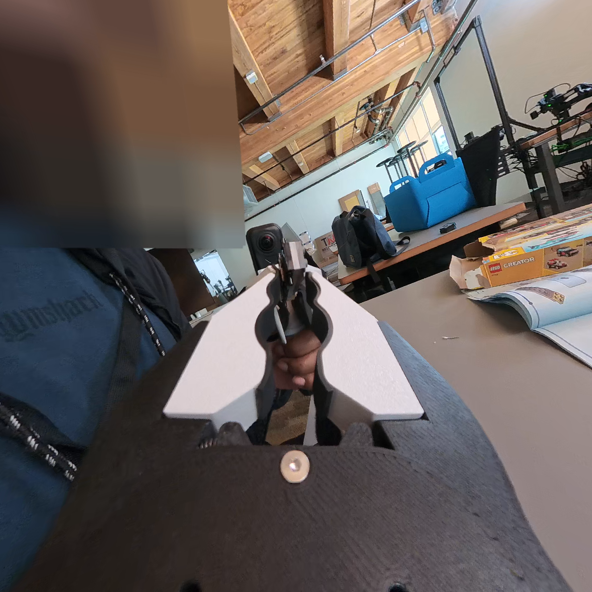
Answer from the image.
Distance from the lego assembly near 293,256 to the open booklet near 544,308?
0.32 m

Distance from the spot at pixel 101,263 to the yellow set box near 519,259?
0.56 m

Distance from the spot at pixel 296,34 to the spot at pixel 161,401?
4.77 m

